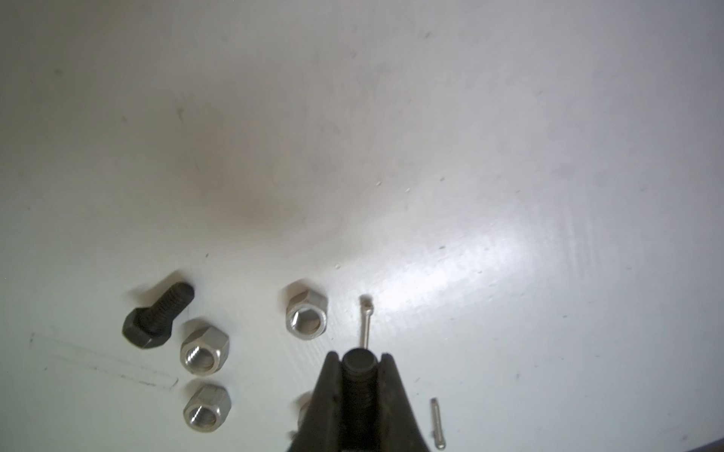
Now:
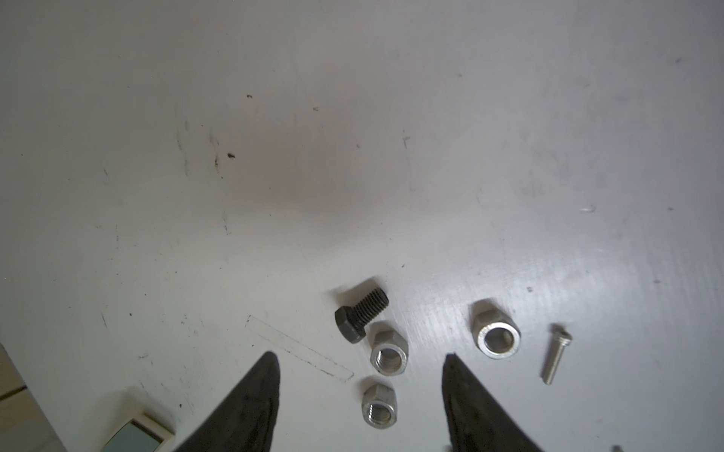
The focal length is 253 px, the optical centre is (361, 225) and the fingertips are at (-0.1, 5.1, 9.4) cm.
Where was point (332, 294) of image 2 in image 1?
[132, 295]
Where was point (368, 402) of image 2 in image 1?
[189, 407]
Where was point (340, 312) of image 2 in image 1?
[130, 316]
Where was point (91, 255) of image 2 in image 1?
out of view
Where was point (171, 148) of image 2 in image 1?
out of view
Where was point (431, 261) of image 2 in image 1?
[236, 247]
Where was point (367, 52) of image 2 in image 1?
out of view
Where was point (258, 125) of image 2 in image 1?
out of view
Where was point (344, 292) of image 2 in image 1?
[146, 291]
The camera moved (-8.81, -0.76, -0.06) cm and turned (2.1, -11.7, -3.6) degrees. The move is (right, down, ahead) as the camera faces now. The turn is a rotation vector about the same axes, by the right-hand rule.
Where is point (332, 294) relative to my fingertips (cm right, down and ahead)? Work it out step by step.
Match in image 1: (132, 295)
Lens distortion: small
With the camera's turn undone = (132, 295) rotated by (-2.1, 11.7, 3.6) degrees = (207, 283)
Parallax in x = 207 − 332 = -125 px
Pixels from centre = 207 − 361 = -154 px
Depth = (focal length × move right − pixels from centre × move ahead) / parallax = (253 × (-8.81) − (-154) × (-0.06)) / (-125) = (-2228.93 − 9.24) / (-125) = -2238.17 / (-125) = 17.9 cm
Right of the camera ≈ -2.1 cm
Down from the camera ≈ 4.6 cm
From the fingertips = (right, down, depth) − fingertips = (-2.1, 4.6, 17.9) − (-0.1, 5.1, 9.4) = (-2.0, -0.5, 8.5) cm
Between the fingers? no
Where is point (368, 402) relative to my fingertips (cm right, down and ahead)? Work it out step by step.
Match in image 1: (189, 407)
Lens distortion: small
With the camera's turn undone = (189, 407) rotated by (-2.1, 11.7, 3.6) degrees = (243, 391)
Parallax in x = 243 − 368 = -125 px
Pixels from centre = 243 − 361 = -118 px
Depth = (focal length × move right − pixels from centre × move ahead) / parallax = (253 × (-8.81) − (-118) × (-0.06)) / (-125) = (-2228.93 − 7.08) / (-125) = -2236.01 / (-125) = 17.9 cm
Right of the camera ≈ 0.5 cm
Down from the camera ≈ 11.8 cm
From the fingertips = (right, down, depth) − fingertips = (0.5, 11.8, 17.9) − (-0.1, 5.1, 9.4) = (0.6, 6.7, 8.5) cm
Between the fingers? no
